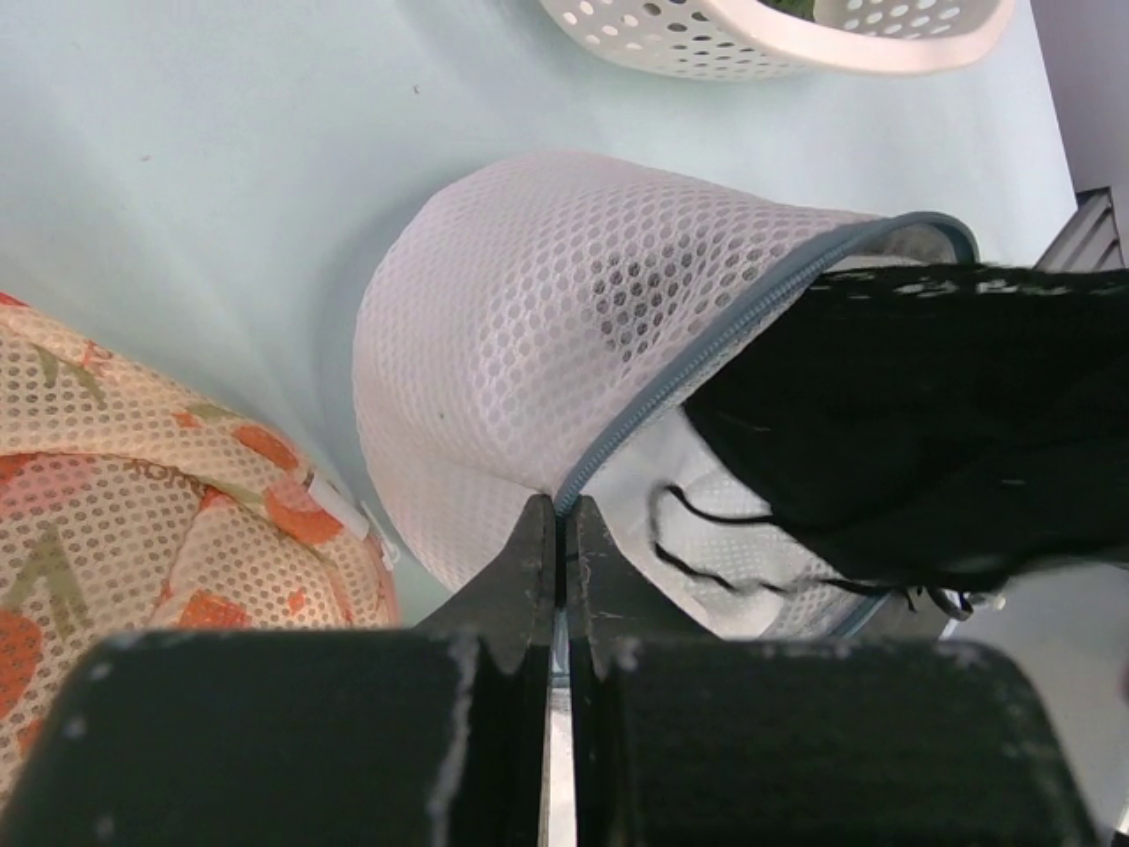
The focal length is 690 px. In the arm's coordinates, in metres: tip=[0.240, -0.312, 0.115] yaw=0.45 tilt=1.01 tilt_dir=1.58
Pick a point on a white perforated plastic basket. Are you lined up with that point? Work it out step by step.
White perforated plastic basket: at (695, 39)
Spot straight below the gripper: (392, 478)
Gap right in the picture ≈ 0.090 m
Gap up in the picture ≈ 0.153 m
Picture right, in the arm's axes = (cos(yaw), sin(yaw)) = (cos(0.45), sin(0.45)) = (0.900, 0.435)
Picture up, in the arm's axes = (-sin(yaw), cos(yaw)) = (-0.435, 0.900)
Move = gap right · picture right + gap up · picture up = 0.090 · (0.900, 0.435) + 0.153 · (-0.435, 0.900) = (0.014, 0.177) m
Goal = tip + move = (0.240, -0.312) + (0.014, 0.177) = (0.254, -0.135) m
Distance to move = √(0.014² + 0.177²) = 0.178 m
Lined up (within 0.02 m)? 0.178 ≥ 0.02, so no
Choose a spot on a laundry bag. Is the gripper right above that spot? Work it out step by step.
Laundry bag: at (561, 295)
Spot straight below the gripper: (392, 478)
Gap right in the picture ≈ 0.005 m
Gap up in the picture ≈ 0.047 m
Picture right, in the arm's axes = (cos(yaw), sin(yaw)) = (cos(0.45), sin(0.45)) = (0.900, 0.435)
Picture up, in the arm's axes = (-sin(yaw), cos(yaw)) = (-0.435, 0.900)
Move = gap right · picture right + gap up · picture up = 0.005 · (0.900, 0.435) + 0.047 · (-0.435, 0.900) = (-0.016, 0.044) m
Goal = tip + move = (0.240, -0.312) + (-0.016, 0.044) = (0.224, -0.268) m
Distance to move = √((-0.016)² + 0.044²) = 0.047 m
Lined up (within 0.02 m)? 0.047 ≥ 0.02, so no
